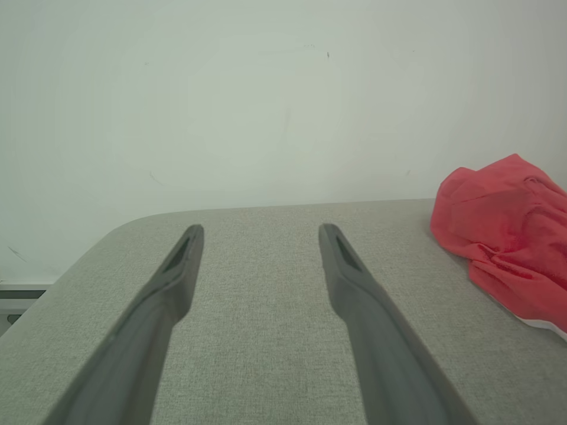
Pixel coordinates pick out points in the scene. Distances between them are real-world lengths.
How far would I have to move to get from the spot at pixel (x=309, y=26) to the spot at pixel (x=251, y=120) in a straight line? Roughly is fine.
8 inches
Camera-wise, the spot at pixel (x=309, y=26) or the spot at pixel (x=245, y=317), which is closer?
The spot at pixel (x=245, y=317)
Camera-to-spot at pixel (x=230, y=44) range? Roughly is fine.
22 inches
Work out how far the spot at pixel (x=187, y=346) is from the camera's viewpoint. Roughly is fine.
9 inches
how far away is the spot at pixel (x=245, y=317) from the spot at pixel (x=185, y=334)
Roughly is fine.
2 inches
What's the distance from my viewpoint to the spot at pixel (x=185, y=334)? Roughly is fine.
10 inches
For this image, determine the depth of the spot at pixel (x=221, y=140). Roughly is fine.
24 inches
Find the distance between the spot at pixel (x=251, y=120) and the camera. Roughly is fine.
24 inches
